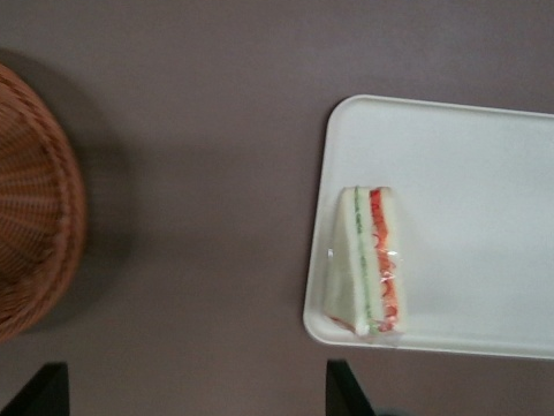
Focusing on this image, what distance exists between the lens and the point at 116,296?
476 millimetres

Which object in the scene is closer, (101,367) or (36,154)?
(36,154)

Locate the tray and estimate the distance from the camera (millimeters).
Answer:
[513, 221], 477 millimeters

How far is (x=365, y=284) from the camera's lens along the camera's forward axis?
413mm

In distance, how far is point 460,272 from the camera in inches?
19.22

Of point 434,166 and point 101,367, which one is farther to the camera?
point 101,367

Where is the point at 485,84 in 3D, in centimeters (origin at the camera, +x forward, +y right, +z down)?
(44.3, 20.6, -12.2)

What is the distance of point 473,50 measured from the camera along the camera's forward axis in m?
0.434

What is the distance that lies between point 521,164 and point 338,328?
0.843 feet

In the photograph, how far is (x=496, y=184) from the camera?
467 mm

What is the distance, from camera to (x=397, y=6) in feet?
1.380

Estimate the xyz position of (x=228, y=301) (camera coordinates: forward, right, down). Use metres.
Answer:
(0.485, -0.053, 0.100)

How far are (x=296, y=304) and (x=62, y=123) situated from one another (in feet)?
0.999

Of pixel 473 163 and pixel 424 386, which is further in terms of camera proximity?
pixel 424 386

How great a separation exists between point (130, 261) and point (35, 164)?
0.134m

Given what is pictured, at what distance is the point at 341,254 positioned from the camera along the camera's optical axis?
451 millimetres

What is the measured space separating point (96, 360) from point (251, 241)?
220mm

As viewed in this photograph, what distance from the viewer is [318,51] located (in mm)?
427
